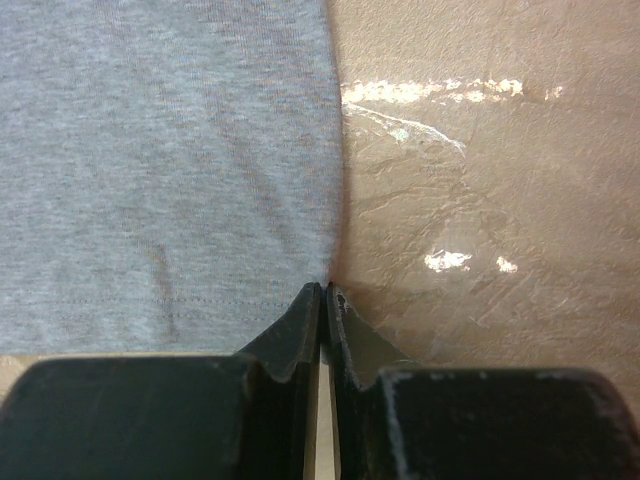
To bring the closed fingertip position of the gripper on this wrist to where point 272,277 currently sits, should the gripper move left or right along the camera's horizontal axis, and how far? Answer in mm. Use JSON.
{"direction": "left", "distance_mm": 20}

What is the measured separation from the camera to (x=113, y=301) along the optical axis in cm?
16.5

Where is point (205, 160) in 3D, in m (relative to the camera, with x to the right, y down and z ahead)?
(-0.046, -0.032, 0.147)

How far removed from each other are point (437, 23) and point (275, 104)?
0.199 feet

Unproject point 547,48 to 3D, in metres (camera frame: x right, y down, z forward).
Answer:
(0.071, -0.064, 0.126)

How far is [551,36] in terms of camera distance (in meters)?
0.12

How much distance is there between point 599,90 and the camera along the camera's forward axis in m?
0.13

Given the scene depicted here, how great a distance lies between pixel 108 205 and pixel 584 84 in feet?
0.58

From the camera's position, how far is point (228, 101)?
0.14 m

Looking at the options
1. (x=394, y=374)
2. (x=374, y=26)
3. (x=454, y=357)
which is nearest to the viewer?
(x=394, y=374)

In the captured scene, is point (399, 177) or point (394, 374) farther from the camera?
point (399, 177)

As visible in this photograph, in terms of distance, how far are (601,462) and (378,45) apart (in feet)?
0.44

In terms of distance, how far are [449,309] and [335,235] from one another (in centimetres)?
5.2

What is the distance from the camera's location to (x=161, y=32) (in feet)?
0.46

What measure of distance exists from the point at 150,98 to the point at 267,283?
0.08 metres

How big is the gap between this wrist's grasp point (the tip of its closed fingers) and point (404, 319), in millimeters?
33

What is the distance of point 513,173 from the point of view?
0.14m

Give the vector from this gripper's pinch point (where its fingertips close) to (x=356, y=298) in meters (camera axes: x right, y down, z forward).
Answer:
(0.012, 0.002, 0.002)

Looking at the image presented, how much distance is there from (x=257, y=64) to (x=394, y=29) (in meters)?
0.05

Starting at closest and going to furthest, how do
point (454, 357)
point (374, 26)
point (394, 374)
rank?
1. point (394, 374)
2. point (374, 26)
3. point (454, 357)

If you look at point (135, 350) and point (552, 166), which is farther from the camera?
point (135, 350)

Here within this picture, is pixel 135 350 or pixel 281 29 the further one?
pixel 135 350

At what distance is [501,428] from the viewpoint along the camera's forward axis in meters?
0.03

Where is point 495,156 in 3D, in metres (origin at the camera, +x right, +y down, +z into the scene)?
(0.058, -0.031, 0.135)

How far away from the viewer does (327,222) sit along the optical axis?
0.15 meters

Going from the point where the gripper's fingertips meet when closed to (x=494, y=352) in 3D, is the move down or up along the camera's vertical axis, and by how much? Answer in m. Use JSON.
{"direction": "down", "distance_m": 0.023}

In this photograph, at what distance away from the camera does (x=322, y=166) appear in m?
0.14
